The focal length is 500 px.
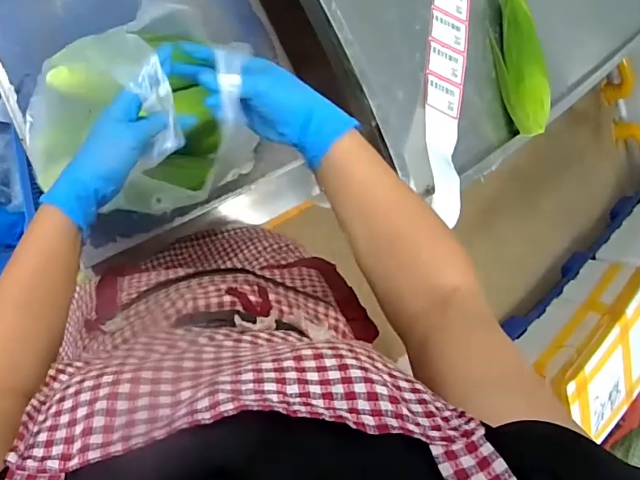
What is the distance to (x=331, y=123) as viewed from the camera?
44.5 cm

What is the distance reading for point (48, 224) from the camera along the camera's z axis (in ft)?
1.198

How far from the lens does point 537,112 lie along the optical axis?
70.0cm

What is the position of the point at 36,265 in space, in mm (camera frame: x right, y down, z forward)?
(-219, 25, 344)

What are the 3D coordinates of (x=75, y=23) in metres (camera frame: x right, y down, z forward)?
(-0.360, -0.332, 0.640)

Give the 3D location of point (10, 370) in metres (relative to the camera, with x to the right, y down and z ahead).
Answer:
(-0.215, 0.104, 0.304)

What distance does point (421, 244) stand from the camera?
1.313 ft

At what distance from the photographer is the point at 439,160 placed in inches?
26.41

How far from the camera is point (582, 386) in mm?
1409

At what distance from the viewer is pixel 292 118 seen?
445mm

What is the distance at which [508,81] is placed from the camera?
28.06 inches

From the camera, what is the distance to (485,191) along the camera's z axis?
66.16 inches
